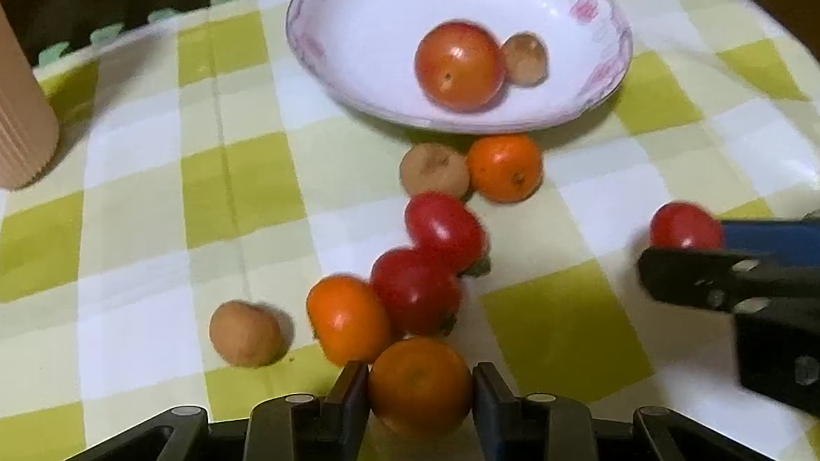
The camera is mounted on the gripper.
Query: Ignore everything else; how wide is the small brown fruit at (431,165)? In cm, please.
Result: 2.9 centimetres
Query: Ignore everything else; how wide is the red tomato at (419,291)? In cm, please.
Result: 2.7 centimetres
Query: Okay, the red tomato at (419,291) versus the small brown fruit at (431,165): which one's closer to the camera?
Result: The red tomato
